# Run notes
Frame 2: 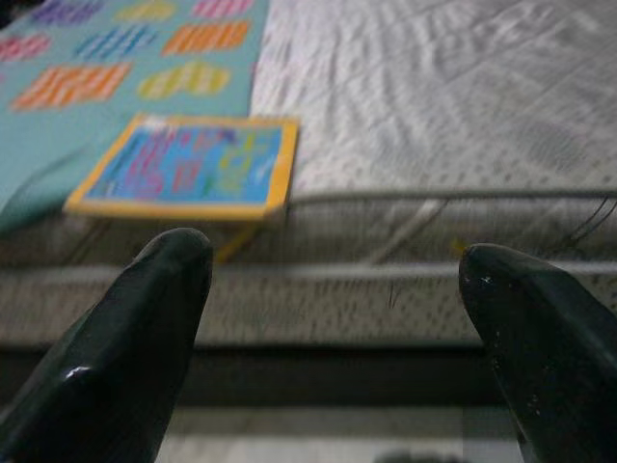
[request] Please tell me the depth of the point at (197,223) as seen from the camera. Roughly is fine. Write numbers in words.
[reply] thirty-three centimetres
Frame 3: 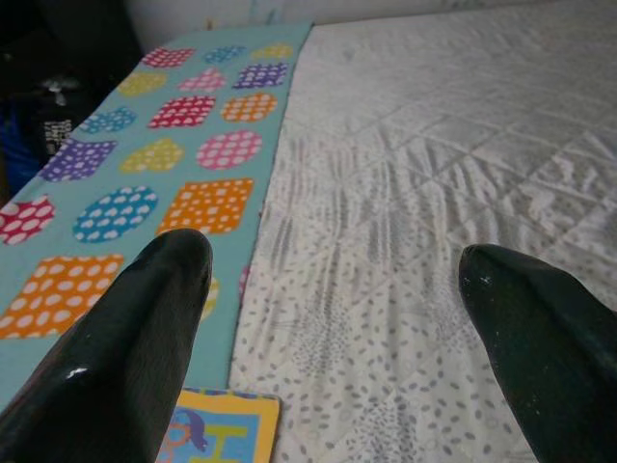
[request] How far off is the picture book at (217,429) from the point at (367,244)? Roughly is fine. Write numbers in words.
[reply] twenty-eight centimetres
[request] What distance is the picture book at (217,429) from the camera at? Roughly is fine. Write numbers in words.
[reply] thirty-six centimetres
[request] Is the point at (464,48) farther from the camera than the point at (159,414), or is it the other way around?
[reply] the point at (464,48)
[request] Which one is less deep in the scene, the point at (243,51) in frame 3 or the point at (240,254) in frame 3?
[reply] the point at (240,254) in frame 3
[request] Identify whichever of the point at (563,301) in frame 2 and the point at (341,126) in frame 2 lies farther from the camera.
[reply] the point at (341,126) in frame 2
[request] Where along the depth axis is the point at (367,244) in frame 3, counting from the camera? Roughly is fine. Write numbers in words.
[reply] fifty-one centimetres
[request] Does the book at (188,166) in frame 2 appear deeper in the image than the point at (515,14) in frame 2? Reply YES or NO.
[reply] NO
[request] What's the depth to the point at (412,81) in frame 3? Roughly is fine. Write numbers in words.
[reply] eighty-six centimetres
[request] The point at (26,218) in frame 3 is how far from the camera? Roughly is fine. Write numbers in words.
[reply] sixty-six centimetres
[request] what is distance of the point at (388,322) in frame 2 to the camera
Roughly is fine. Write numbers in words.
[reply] forty-three centimetres
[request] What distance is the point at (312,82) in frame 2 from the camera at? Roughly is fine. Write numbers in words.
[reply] fifty-two centimetres
